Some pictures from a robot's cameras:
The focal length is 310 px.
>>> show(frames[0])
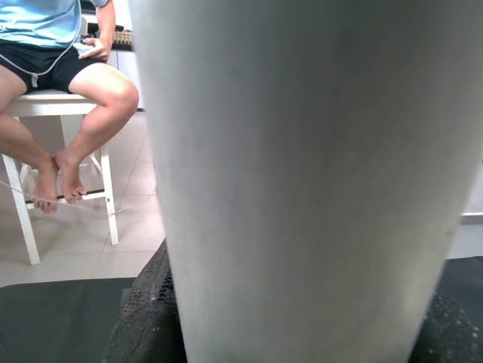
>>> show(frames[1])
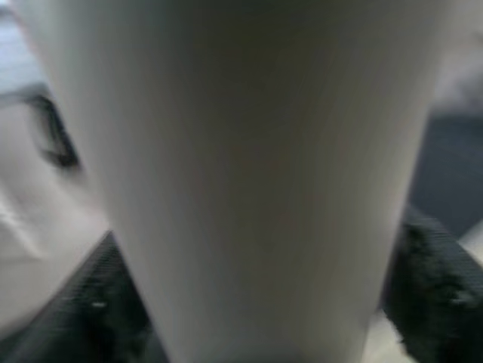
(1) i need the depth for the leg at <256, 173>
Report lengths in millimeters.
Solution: 47 millimeters.
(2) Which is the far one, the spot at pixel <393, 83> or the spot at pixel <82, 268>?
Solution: The spot at pixel <82, 268>.
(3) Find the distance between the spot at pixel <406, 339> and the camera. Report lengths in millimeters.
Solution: 69 millimeters.
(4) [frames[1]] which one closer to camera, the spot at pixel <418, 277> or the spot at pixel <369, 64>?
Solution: The spot at pixel <369, 64>.
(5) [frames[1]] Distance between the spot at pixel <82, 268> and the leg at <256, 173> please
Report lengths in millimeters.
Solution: 46 millimeters.
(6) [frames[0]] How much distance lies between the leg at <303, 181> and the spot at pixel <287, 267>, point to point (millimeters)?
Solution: 16 millimeters.
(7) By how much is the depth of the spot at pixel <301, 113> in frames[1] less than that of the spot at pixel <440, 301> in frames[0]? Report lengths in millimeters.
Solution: 26 millimeters.
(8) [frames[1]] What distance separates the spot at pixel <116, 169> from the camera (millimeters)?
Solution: 51 millimeters.
